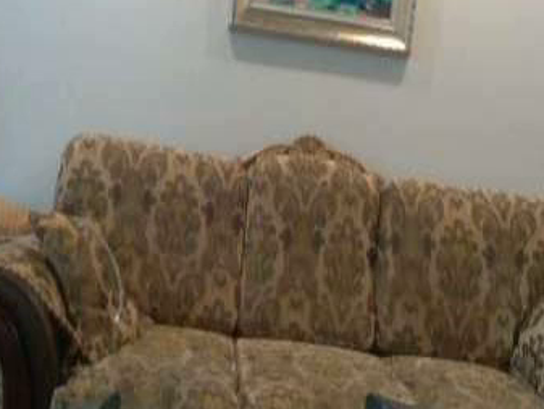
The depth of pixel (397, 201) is 7 ft.
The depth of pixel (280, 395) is 5 ft.
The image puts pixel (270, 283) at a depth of 6 ft.
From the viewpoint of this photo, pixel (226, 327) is 6 ft away.
